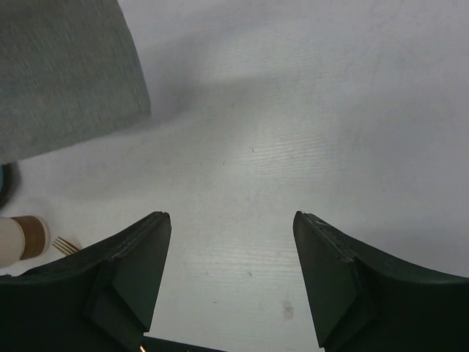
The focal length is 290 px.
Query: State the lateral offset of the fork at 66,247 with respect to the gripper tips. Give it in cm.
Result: Left 24.2 cm
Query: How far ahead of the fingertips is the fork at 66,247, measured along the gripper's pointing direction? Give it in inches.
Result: 4.2 in
